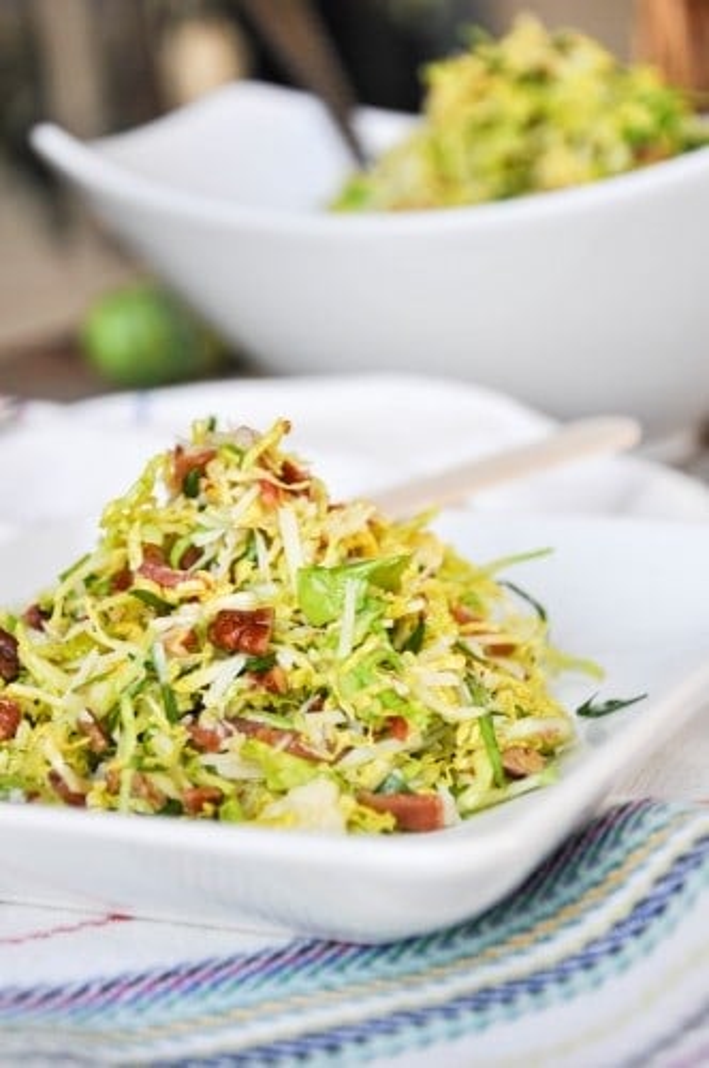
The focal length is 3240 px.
### What's the green lime located at (148, 338)'s width? In inches, please.
approximately 2.0 in

### how long the chopped green herb located at (605, 705) is? In inches, please.
approximately 0.6 in

### The wooden serving utensil located at (511, 464) and the bacon piece located at (276, 737): which one is nearer to the camera?
the bacon piece

